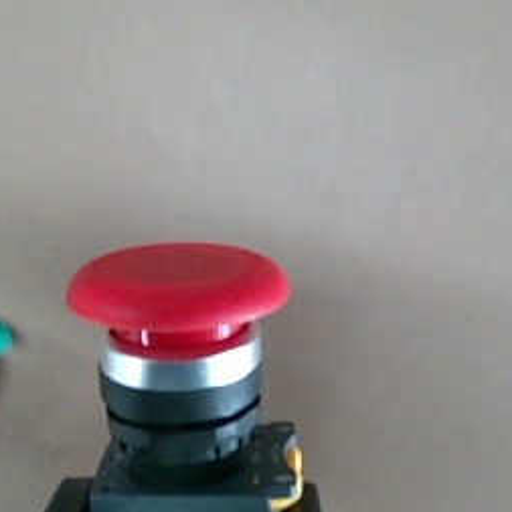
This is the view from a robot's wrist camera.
Give the true size of the red button along its longest axis.
A. 7.0 cm
B. 3.7 cm
C. 13.2 cm
D. 24.9 cm
B. 3.7 cm

Estimate depth: the red button.
A. 4.1 cm
B. 12.7 cm
C. 7.2 cm
B. 12.7 cm

